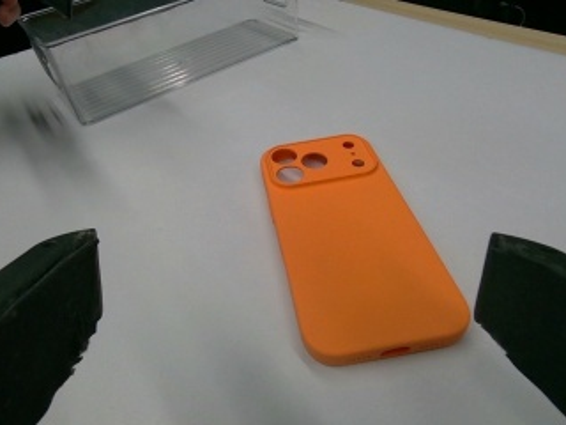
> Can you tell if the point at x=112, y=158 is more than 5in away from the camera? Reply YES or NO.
YES
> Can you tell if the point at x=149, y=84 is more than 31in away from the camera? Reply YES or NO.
NO
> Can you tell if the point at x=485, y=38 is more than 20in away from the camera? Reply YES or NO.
NO
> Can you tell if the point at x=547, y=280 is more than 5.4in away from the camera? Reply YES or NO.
NO
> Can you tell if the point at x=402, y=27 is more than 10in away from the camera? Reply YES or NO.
YES
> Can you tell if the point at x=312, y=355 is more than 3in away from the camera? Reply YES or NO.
YES
